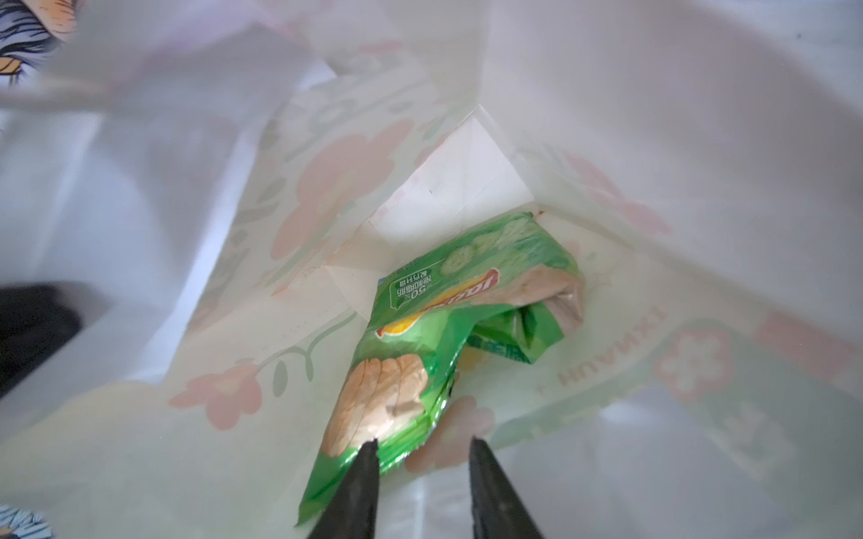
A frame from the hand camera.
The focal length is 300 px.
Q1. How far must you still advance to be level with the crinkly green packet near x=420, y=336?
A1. 5.9 centimetres forward.

